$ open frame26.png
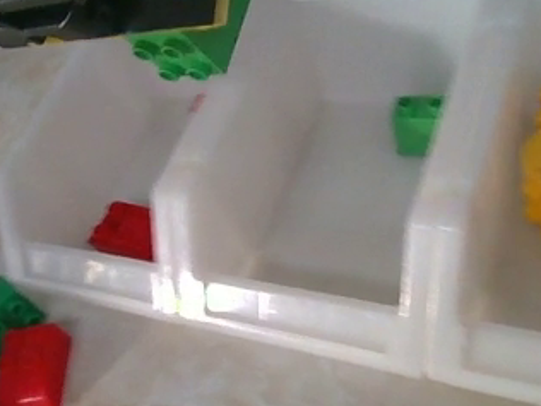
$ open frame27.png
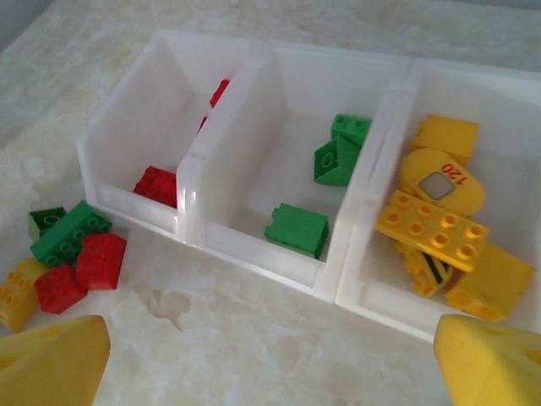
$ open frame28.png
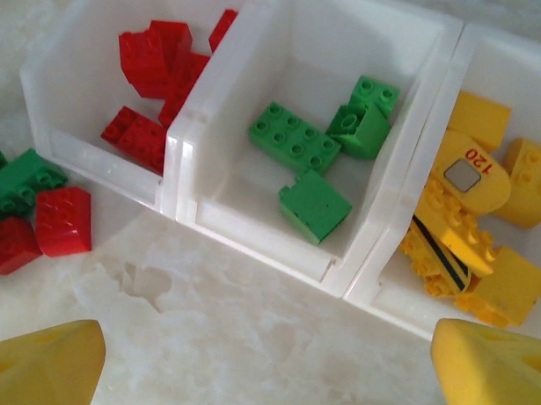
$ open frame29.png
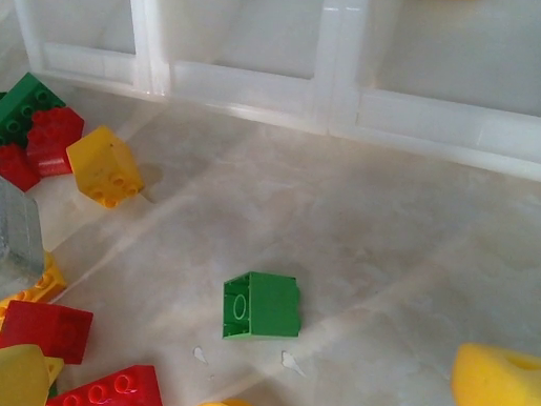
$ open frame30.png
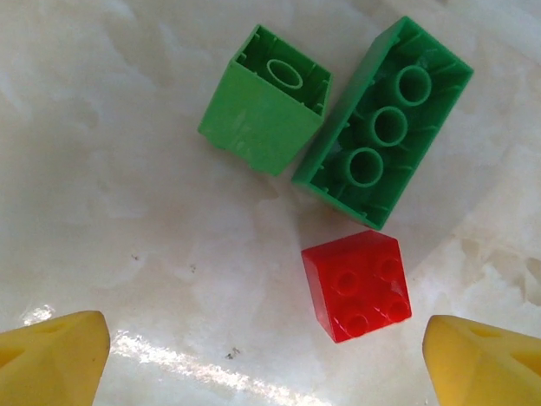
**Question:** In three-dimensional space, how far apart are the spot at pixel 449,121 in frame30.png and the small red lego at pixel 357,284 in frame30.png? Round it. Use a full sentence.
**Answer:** Taking depth into account, the spot at pixel 449,121 in frame30.png and the small red lego at pixel 357,284 in frame30.png are 8 centimetres apart.

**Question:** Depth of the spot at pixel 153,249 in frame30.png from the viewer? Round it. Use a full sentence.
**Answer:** The z-distance from the camera to the spot at pixel 153,249 in frame30.png is 12 centimetres.

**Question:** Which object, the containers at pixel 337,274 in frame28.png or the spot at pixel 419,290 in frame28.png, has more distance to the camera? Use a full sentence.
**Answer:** Of the pair the containers at pixel 337,274 in frame28.png and the spot at pixel 419,290 in frame28.png, the one farther out is the spot at pixel 419,290 in frame28.png.

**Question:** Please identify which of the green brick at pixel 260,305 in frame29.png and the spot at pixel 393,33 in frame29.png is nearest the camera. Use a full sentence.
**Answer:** In the depth comparison of the green brick at pixel 260,305 in frame29.png and the spot at pixel 393,33 in frame29.png, the closer one is the green brick at pixel 260,305 in frame29.png.

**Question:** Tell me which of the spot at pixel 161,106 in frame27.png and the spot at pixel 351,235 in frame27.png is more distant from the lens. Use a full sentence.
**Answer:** Of the spot at pixel 161,106 in frame27.png and the spot at pixel 351,235 in frame27.png, the one with the larger depth is the spot at pixel 161,106 in frame27.png.

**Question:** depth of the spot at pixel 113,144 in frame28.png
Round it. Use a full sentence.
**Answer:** The distance from the camera to the spot at pixel 113,144 in frame28.png is 26 centimetres.

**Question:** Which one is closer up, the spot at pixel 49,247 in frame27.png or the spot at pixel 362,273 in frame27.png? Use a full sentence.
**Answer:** Out of the spot at pixel 49,247 in frame27.png and the spot at pixel 362,273 in frame27.png, closest to the camera is the spot at pixel 362,273 in frame27.png.

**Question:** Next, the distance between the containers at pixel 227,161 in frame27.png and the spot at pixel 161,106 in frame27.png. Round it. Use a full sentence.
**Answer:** The distance from the containers at pixel 227,161 in frame27.png to the spot at pixel 161,106 in frame27.png is 14 centimetres.

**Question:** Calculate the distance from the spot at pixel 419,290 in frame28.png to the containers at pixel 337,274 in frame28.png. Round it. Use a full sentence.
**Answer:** The spot at pixel 419,290 in frame28.png and the containers at pixel 337,274 in frame28.png are 7 centimetres apart.

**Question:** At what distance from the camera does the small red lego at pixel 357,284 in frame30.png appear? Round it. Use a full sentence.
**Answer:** The depth of the small red lego at pixel 357,284 in frame30.png is 12 centimetres.

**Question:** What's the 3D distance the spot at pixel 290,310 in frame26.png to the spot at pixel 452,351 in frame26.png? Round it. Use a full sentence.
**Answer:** From the spot at pixel 290,310 in frame26.png to the spot at pixel 452,351 in frame26.png it is 7 centimetres.

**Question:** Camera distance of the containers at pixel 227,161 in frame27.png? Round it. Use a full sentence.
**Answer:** The distance from the camera to the containers at pixel 227,161 in frame27.png is 26 centimetres.

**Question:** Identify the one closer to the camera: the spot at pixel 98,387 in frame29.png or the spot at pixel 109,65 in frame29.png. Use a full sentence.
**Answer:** Weighing the spot at pixel 98,387 in frame29.png against the spot at pixel 109,65 in frame29.png for camera distance, the nearer is the spot at pixel 98,387 in frame29.png.

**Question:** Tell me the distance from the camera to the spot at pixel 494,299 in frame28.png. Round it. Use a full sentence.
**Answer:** In camera coordinates, the spot at pixel 494,299 in frame28.png has a depth of 21 centimetres.

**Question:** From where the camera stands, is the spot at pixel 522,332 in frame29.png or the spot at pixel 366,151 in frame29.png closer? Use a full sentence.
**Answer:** Between the spot at pixel 522,332 in frame29.png and the spot at pixel 366,151 in frame29.png, the one that comes first in depth is the spot at pixel 522,332 in frame29.png.

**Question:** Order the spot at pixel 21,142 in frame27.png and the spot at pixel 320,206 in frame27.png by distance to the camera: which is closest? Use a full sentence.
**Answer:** In the depth comparison of the spot at pixel 21,142 in frame27.png and the spot at pixel 320,206 in frame27.png, the closer one is the spot at pixel 320,206 in frame27.png.

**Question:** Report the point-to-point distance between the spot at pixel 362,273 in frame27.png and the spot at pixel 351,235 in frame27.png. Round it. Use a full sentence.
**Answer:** The direct distance between the spot at pixel 362,273 in frame27.png and the spot at pixel 351,235 in frame27.png works out to 3 centimetres.

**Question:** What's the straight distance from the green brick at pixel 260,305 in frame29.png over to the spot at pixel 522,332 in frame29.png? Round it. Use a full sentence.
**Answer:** The green brick at pixel 260,305 in frame29.png and the spot at pixel 522,332 in frame29.png sit about 13 centimetres from each other.

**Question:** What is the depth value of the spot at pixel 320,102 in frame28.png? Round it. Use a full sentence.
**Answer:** As far as I can tell, the spot at pixel 320,102 in frame28.png is 29 centimetres from the camera.

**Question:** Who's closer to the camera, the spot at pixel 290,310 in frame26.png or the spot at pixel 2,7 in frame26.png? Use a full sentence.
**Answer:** Comparing the spot at pixel 290,310 in frame26.png with the spot at pixel 2,7 in frame26.png, the nearer to the camera is the spot at pixel 2,7 in frame26.png.

